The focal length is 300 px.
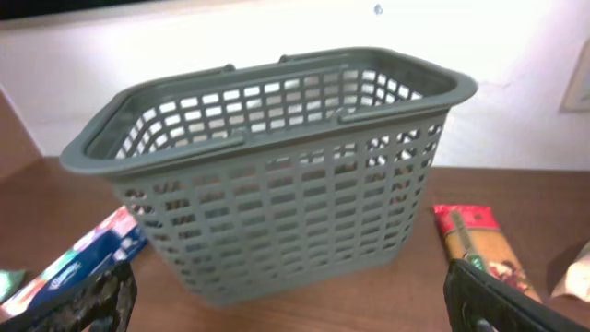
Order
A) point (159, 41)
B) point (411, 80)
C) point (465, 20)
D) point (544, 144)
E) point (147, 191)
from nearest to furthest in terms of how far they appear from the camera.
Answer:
point (147, 191)
point (411, 80)
point (465, 20)
point (544, 144)
point (159, 41)

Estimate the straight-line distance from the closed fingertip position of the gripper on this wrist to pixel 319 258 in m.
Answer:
0.336

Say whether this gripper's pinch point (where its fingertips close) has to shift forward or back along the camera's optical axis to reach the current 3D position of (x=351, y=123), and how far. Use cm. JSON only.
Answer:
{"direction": "forward", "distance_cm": 18.1}

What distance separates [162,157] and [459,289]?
23.6 centimetres

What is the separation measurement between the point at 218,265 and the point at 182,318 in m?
0.130

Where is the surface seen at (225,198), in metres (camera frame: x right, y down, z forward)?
(-0.069, 0.035, 0.310)

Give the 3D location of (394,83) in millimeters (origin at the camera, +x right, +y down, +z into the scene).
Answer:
(170, -137, 499)

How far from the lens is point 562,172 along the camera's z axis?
0.610 metres

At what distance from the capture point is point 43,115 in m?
0.897

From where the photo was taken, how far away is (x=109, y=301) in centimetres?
8.0

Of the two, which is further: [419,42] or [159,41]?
[159,41]

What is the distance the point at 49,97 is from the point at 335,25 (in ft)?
2.733

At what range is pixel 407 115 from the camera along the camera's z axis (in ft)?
0.933

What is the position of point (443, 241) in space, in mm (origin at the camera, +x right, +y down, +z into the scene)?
(251, 126, 492)

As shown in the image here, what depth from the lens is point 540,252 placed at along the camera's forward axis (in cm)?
45.4

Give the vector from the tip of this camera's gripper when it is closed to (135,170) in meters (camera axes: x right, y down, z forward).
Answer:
(-0.133, -0.031, 0.158)

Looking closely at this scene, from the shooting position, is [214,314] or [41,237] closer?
[214,314]

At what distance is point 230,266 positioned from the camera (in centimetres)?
38.0

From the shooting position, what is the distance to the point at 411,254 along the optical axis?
476 millimetres

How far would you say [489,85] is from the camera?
56.2cm

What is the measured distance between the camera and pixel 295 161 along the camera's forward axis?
29.7cm

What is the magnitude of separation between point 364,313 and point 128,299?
382 millimetres

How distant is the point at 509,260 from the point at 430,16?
0.415 meters

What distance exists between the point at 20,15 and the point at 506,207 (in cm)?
116.8

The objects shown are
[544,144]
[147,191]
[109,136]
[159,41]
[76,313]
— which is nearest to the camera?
[76,313]

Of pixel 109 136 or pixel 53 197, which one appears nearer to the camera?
pixel 109 136

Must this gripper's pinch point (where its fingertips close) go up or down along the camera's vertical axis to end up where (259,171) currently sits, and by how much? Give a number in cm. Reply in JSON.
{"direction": "up", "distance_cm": 2.8}
